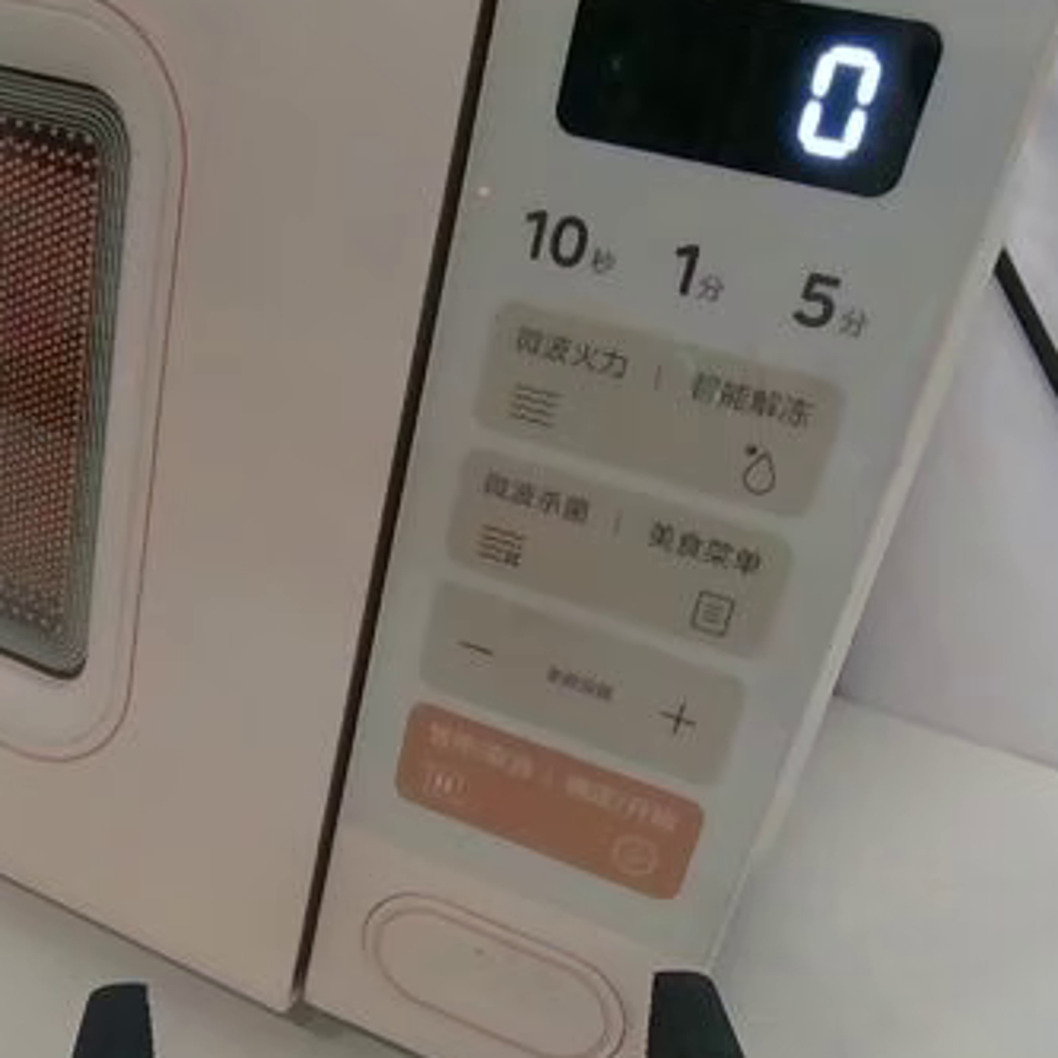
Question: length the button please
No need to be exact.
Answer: 57 mm

